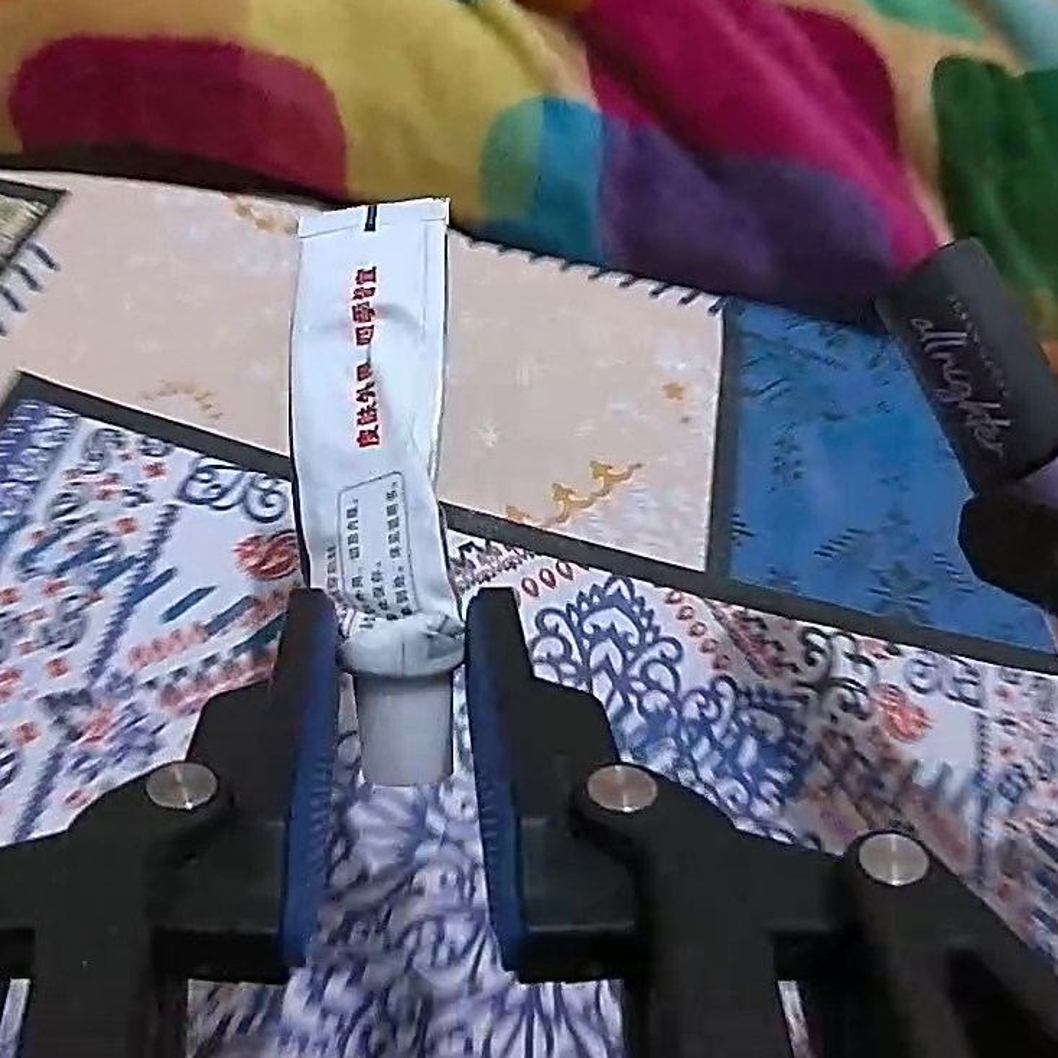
Quick check: is the white tube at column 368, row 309 more than 0.01m wide? Answer: yes
To get the white tube to the horizontal middle of the wrist-camera image, which way does it need to be moved sideways? Answer: right
